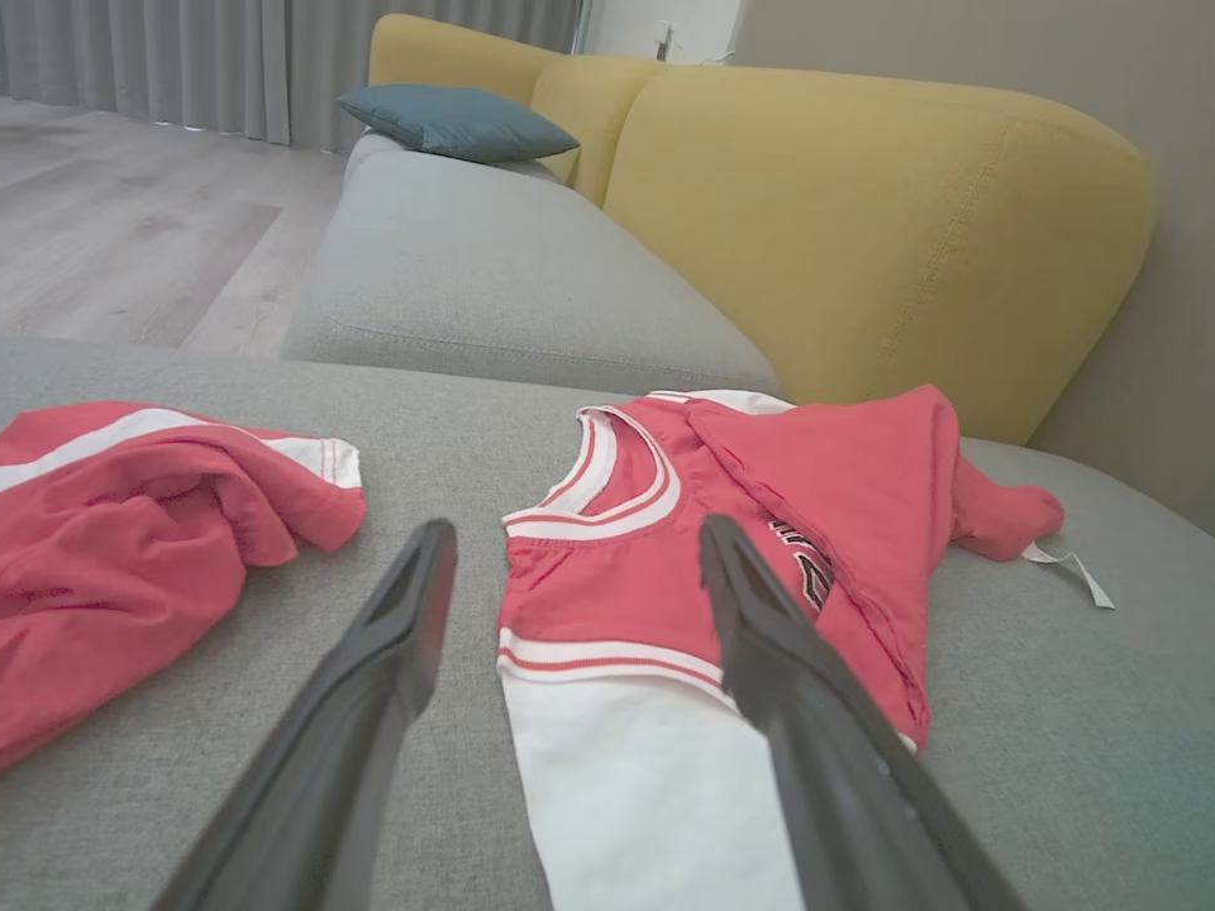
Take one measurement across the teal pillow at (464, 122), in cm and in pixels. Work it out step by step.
Physical size: about 65.3 cm
Endpoints: (340, 97), (576, 146)
Size in the image = sqrt((576 - 340)^2 + (146 - 97)^2) = 241 px
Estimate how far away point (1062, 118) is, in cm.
59.1
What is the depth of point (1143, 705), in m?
0.29
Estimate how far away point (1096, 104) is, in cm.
75.3
